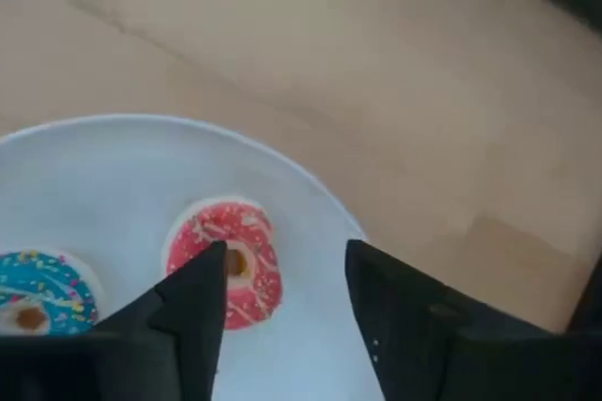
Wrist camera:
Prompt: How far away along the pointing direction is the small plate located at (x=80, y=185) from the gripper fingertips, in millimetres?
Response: The small plate located at (x=80, y=185) is 17mm ahead.

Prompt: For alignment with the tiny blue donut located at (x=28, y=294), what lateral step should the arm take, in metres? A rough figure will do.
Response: That's 0.08m to the left.

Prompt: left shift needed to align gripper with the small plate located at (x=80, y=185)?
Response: Yes

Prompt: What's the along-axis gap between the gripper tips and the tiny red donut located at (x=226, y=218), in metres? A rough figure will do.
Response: Approx. 0.02m.

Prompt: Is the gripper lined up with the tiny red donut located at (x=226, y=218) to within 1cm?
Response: No

